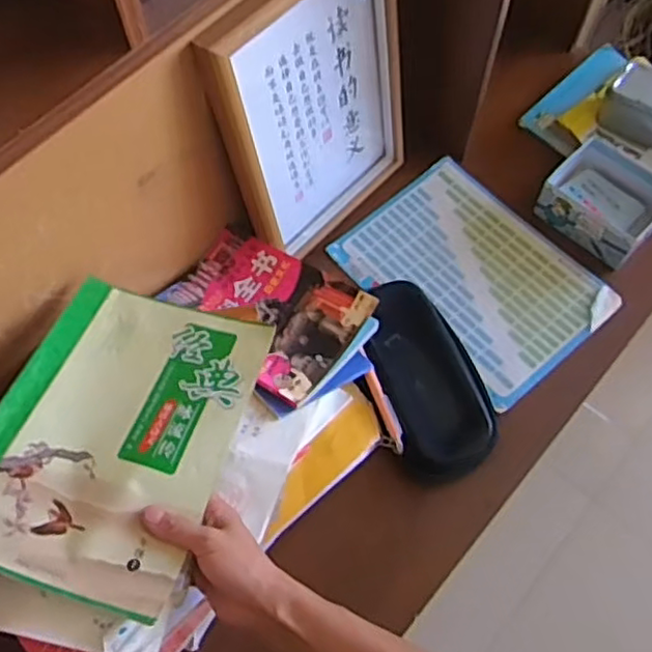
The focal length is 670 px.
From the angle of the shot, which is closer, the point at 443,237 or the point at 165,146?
the point at 165,146

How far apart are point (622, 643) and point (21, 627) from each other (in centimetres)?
122.5

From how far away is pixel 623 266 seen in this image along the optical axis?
79.5 cm

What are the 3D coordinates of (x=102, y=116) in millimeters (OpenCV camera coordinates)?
(-176, -165, 525)

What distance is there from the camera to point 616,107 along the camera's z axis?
0.860 meters

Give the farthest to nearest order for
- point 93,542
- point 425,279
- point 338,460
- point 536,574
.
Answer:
point 536,574 → point 425,279 → point 338,460 → point 93,542

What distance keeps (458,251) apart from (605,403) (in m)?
1.208

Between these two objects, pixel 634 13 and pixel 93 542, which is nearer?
pixel 93 542

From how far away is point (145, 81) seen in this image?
0.538 m

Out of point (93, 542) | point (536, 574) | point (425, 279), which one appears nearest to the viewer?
point (93, 542)

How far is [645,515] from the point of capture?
1406 millimetres

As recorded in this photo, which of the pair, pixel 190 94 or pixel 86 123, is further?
pixel 190 94

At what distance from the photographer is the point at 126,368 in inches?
22.54

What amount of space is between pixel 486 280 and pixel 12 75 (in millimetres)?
574

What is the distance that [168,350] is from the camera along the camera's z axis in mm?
586

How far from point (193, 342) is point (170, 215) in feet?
0.527

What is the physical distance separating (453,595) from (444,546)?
2.709 ft

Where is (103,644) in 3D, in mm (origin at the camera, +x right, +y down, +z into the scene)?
(-157, 224, 465)

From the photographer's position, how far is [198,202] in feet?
2.328

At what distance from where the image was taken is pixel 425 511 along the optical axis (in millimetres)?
669

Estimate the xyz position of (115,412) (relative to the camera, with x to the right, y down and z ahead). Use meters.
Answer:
(-0.174, 0.071, 0.550)

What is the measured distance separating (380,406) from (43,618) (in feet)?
1.220

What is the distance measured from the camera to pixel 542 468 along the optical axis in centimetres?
145.2
